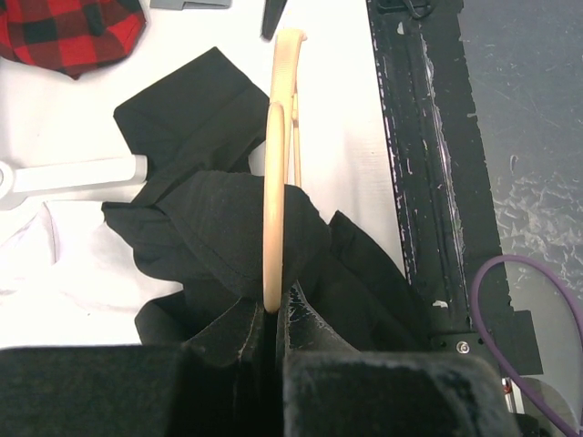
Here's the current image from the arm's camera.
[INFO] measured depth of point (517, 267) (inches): 15.5
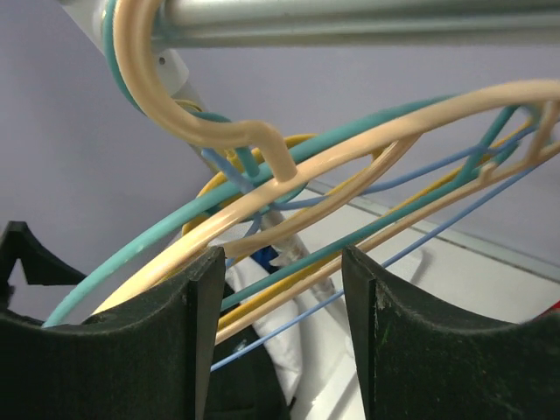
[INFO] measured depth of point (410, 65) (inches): 16.2
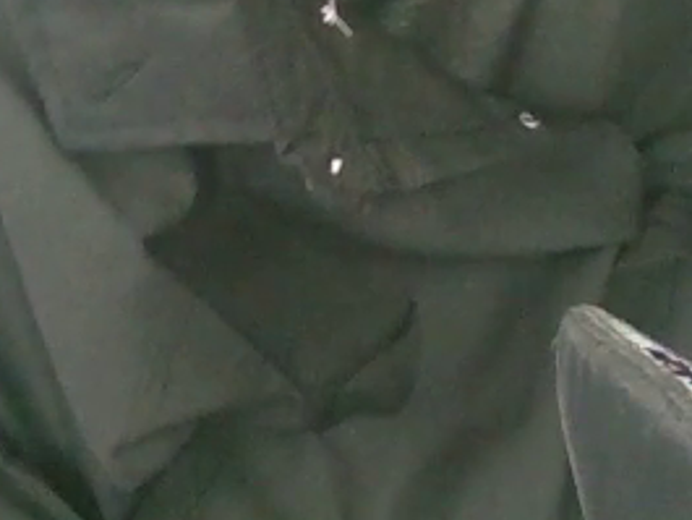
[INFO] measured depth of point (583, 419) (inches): 5.4
